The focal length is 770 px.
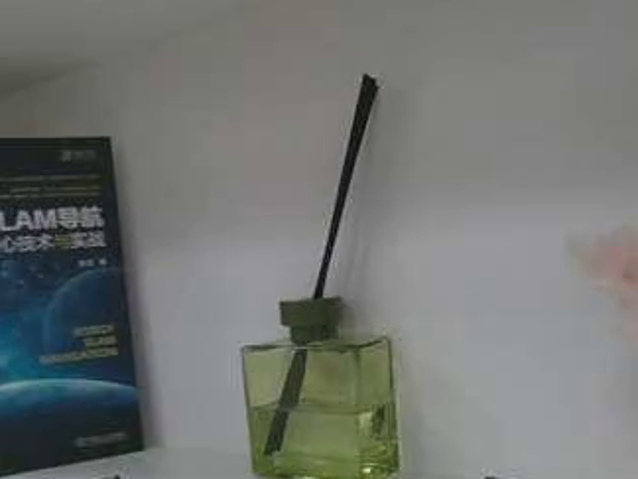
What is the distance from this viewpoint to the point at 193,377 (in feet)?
1.948

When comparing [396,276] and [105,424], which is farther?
[105,424]

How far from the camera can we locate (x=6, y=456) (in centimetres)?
54.9

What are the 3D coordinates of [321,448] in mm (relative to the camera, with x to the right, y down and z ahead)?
(2, 133, 483)

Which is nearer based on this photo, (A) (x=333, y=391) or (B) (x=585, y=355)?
(B) (x=585, y=355)

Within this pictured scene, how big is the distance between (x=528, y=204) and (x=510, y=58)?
82 mm

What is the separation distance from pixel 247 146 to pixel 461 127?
0.539ft

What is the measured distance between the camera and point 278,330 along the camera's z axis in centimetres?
54.6

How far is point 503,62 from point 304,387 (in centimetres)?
22.6

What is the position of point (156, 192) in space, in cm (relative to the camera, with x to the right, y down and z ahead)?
(-12.9, -3.7, 61.2)

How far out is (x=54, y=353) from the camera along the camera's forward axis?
581 mm

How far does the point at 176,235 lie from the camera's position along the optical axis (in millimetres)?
600

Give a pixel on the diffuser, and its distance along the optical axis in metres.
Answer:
(319, 409), 0.479 metres

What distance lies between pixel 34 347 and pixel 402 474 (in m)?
0.294

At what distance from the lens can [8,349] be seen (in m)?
0.564

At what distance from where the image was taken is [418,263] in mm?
483

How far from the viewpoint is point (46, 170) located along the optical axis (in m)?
0.601

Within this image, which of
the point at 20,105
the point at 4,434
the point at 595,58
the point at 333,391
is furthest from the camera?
the point at 20,105
